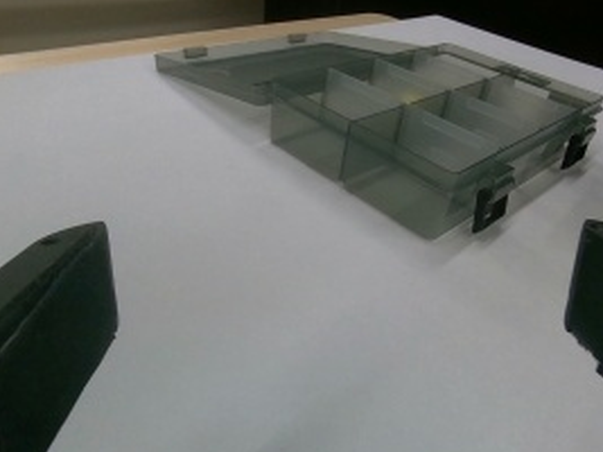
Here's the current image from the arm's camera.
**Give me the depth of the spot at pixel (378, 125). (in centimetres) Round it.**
27 centimetres.

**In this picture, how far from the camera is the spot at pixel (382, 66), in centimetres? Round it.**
Roughly 34 centimetres.

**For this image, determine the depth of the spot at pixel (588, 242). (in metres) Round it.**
Its depth is about 0.08 metres.

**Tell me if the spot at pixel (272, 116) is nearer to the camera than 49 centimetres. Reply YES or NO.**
YES

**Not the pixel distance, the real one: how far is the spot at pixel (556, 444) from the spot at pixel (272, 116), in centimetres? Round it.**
About 22 centimetres.

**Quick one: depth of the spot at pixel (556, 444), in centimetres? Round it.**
Looks like 17 centimetres.

